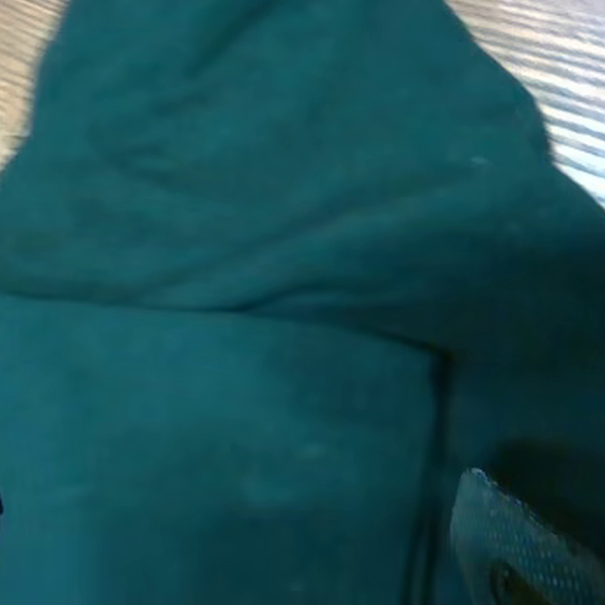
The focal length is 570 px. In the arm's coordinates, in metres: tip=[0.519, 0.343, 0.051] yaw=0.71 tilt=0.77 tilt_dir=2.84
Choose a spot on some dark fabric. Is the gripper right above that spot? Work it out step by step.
Dark fabric: at (284, 299)
Where the gripper would land: (328, 464)
Gap right in the picture ~ -0.011 m
Gap up in the picture ~ 0.042 m
Picture right, in the arm's axes = (cos(yaw), sin(yaw)) = (cos(0.71), sin(0.71)) = (0.758, 0.652)
Picture up, in the arm's axes = (-sin(yaw), cos(yaw)) = (-0.652, 0.758)
Move = gap right * picture right + gap up * picture up = -0.011 * (0.758, 0.652) + 0.042 * (-0.652, 0.758) = (-0.036, 0.025) m
Target = tip + move = (0.519, 0.343) + (-0.036, 0.025) = (0.483, 0.368) m
Distance to move = sqrt((-0.036)**2 + 0.025**2) = 0.044 m
Lined up (within 0.02 m)? 0.044 >= 0.02, so no
